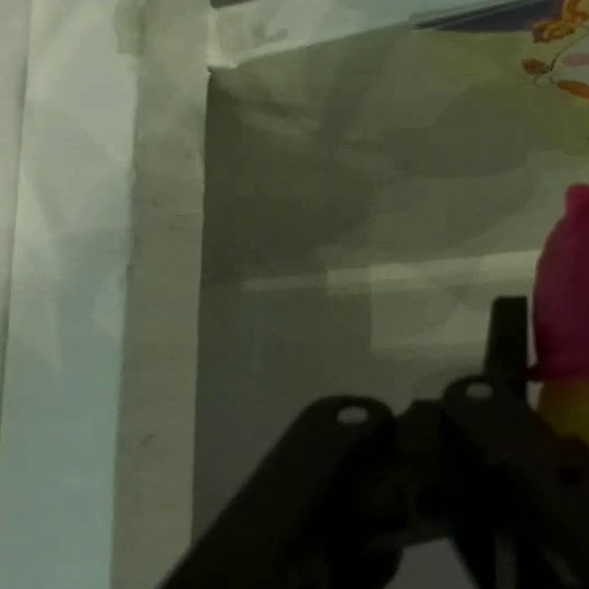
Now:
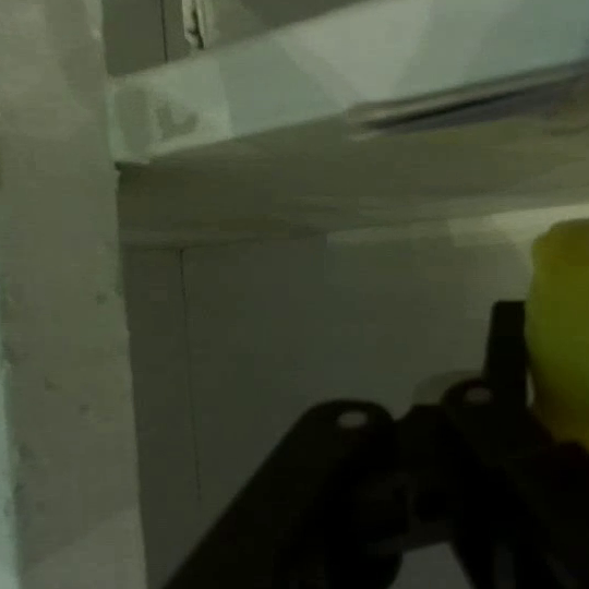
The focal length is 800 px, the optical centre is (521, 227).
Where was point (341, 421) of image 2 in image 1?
on the gripper
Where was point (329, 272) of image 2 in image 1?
[241, 318]
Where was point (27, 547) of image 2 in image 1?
[136, 304]
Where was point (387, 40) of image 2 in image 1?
out of view
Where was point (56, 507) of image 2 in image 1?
[155, 284]
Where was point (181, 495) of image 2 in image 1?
hidden
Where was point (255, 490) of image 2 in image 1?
on the gripper
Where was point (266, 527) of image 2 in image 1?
on the gripper
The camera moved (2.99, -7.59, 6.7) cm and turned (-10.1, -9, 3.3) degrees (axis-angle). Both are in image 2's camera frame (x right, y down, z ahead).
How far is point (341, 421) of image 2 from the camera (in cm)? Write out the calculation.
Same point in image 1: it moves with the camera, so can't triangulate
Depth: about 11.4 cm
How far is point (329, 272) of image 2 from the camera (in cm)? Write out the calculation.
Same point in image 1: (241, 318)
Lens distortion: small
Corrected for the turn = (241, 318) rotated by (10.1, 9, -3.3) degrees = (379, 187)
Disparity in y = 187 - 272 = -85 px
Pixels from centre = 187 - 227 = -40 px
Depth = (focal length * move down - pixels from centre * move ahead) / disparity = (800 * (-7.59) - (-40) * 6.7) / (-85) = (-6072 - (-268)) / (-85) = -5804 / (-85) = 68.3 cm
